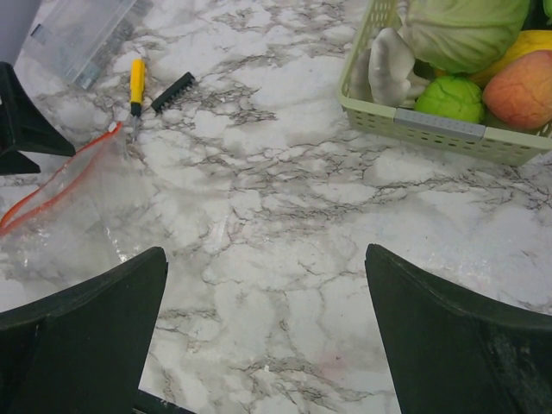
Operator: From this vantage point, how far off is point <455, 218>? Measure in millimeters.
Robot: 365 millimeters
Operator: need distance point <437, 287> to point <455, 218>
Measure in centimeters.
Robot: 31.1 centimeters
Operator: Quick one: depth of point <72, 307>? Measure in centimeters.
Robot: 8.3 centimeters
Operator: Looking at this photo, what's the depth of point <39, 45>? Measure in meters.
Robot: 0.575 meters
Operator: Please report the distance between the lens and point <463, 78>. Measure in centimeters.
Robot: 33.9 centimeters
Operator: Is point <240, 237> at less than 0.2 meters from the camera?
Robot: no
